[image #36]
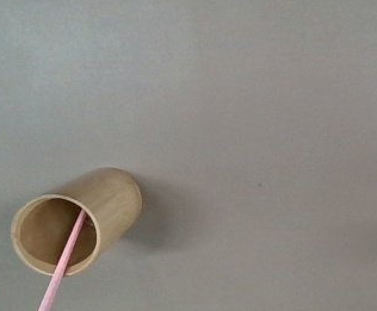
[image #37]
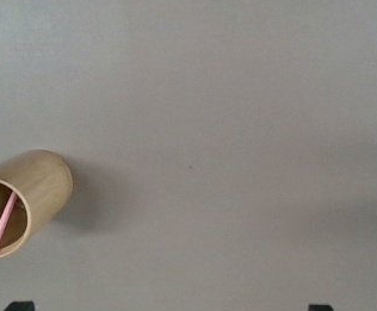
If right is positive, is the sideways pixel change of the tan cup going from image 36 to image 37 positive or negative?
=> negative
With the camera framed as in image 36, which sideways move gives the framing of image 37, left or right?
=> right
